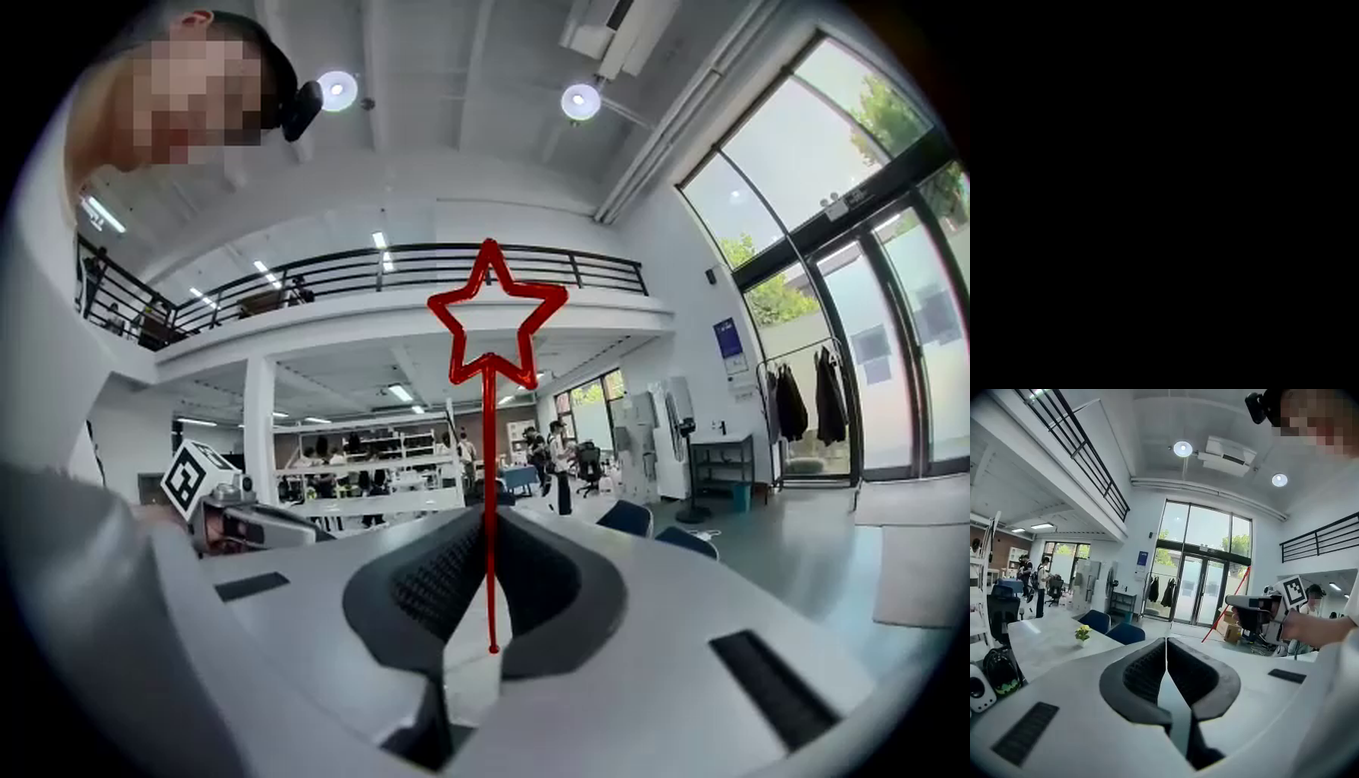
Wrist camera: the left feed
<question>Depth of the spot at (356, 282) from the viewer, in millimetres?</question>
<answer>2812</answer>
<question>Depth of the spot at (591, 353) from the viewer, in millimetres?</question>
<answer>4901</answer>
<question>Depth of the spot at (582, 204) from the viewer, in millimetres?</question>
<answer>3609</answer>
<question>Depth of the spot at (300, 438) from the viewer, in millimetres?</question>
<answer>2530</answer>
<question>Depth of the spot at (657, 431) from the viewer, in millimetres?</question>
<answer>3121</answer>
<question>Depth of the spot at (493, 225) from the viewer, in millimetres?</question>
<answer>3369</answer>
